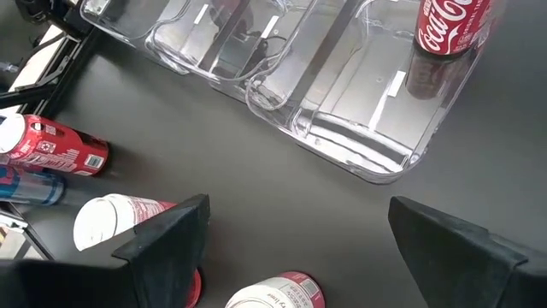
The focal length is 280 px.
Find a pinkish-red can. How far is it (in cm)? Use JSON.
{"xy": [453, 20], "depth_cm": 25.6}
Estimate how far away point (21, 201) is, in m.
0.437
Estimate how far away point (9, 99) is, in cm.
49.5
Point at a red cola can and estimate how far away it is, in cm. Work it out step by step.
Position in the image: (43, 144)
Opposite edges: (48, 168), (57, 123)
Size in pixels = √((57 − 48)² + (168 − 123)²) = 46 px
Actual size ≈ 6.5 cm
Distance = focal length × actual size / size in pixels = 280 × 6.5 / 46 = 39.6 cm
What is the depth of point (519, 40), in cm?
30.1
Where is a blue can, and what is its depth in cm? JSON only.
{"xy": [27, 187], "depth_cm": 42.9}
